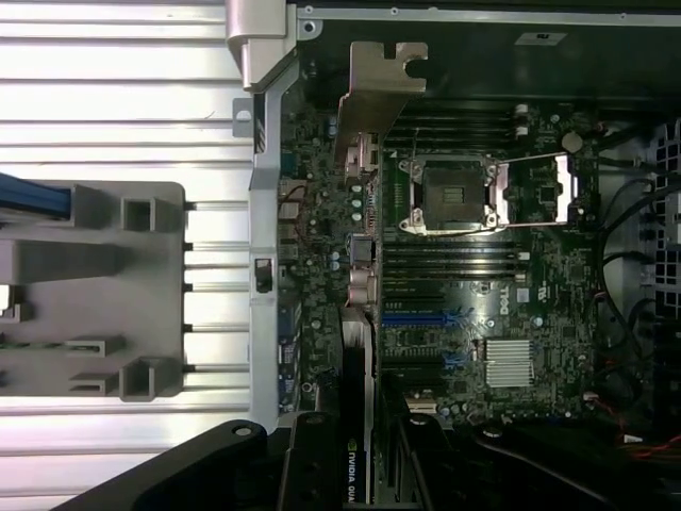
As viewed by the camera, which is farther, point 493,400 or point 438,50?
point 493,400

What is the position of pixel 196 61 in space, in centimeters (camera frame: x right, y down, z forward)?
(-14.0, -19.5, 40.7)

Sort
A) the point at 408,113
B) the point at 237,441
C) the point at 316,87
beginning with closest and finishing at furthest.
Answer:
the point at 237,441 < the point at 316,87 < the point at 408,113

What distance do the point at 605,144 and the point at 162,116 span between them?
1.431ft

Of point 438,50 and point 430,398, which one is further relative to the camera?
point 430,398

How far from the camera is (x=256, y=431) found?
99mm

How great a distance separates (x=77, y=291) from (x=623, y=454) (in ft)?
1.67

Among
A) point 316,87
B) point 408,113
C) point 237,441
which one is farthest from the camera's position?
point 408,113

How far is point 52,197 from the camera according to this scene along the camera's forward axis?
0.34 m

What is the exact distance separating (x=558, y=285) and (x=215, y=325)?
0.33 m

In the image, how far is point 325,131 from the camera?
390mm

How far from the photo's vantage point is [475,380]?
39.7 cm

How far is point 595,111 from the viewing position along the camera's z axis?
0.40m

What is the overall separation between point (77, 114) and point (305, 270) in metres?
0.27

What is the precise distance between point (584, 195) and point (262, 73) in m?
0.33

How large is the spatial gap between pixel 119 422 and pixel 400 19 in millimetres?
425

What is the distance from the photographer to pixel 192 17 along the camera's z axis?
16.00 inches

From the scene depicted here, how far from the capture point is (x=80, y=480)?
0.41 m

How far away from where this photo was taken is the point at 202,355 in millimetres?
410

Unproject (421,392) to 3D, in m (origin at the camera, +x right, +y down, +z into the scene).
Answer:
(0.077, 0.124, 0.394)

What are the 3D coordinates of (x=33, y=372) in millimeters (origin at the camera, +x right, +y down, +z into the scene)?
(-292, 107, 395)

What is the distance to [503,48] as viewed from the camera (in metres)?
0.29

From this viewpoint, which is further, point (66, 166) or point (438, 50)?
point (66, 166)
